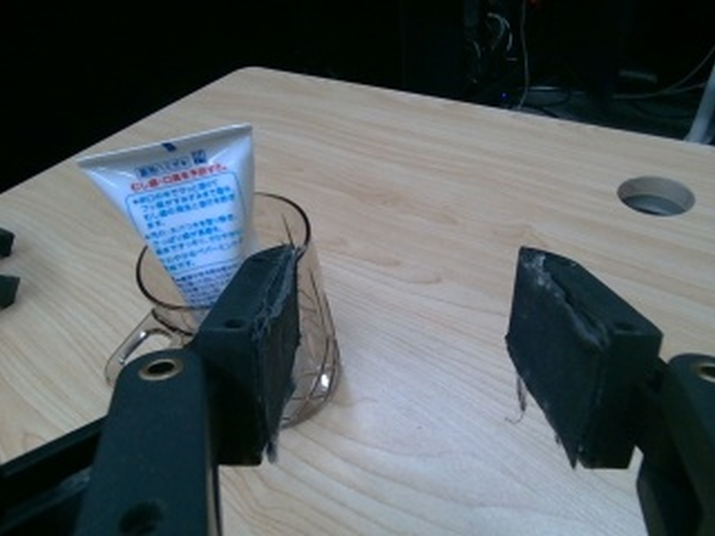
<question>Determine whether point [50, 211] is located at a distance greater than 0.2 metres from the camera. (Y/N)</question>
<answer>Y</answer>
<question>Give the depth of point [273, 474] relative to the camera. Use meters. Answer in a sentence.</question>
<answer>Seen from the camera, point [273, 474] lies at a depth of 0.238 metres.</answer>
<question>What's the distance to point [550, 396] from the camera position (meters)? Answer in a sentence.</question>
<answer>Point [550, 396] appears at a camera distance of 0.084 metres.</answer>
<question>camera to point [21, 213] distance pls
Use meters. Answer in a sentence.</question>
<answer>As far as I can tell, point [21, 213] is 0.468 metres from the camera.</answer>
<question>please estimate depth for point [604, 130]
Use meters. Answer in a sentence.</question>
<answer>Seen from the camera, point [604, 130] lies at a depth of 0.421 metres.</answer>
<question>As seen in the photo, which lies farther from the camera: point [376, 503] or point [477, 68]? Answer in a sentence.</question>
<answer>As for point [376, 503] and point [477, 68], the farther away is point [477, 68].</answer>
